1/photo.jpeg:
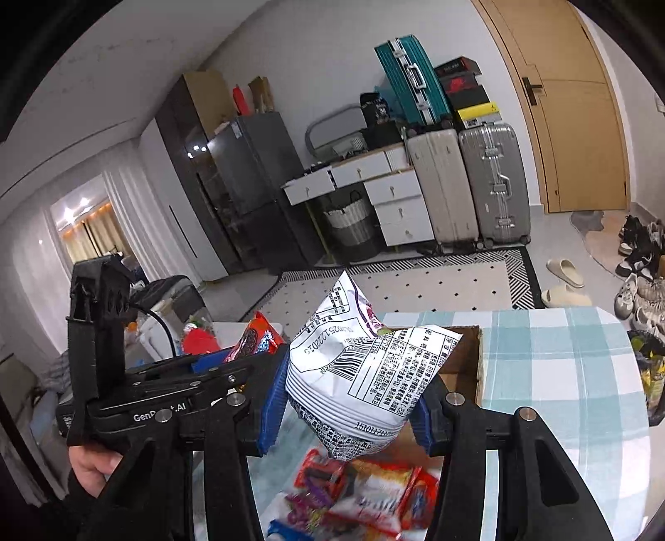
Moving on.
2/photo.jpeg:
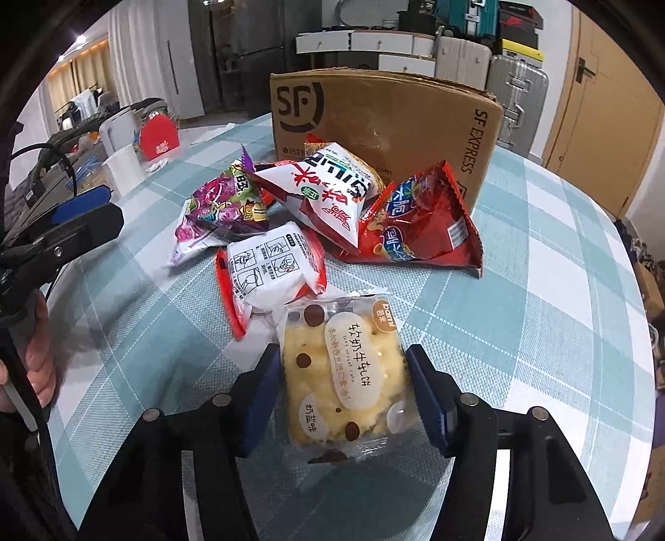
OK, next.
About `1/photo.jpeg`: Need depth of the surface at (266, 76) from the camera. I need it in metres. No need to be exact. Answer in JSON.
{"estimate_m": 2.05}
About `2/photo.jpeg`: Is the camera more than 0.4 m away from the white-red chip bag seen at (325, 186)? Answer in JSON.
{"estimate": false}
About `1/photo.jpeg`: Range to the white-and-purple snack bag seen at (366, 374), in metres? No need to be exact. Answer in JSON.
{"estimate_m": 0.09}
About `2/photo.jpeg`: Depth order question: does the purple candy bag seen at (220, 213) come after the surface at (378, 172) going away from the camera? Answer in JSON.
{"estimate": false}
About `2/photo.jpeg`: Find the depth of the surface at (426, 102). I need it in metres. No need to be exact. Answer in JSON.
{"estimate_m": 0.15}
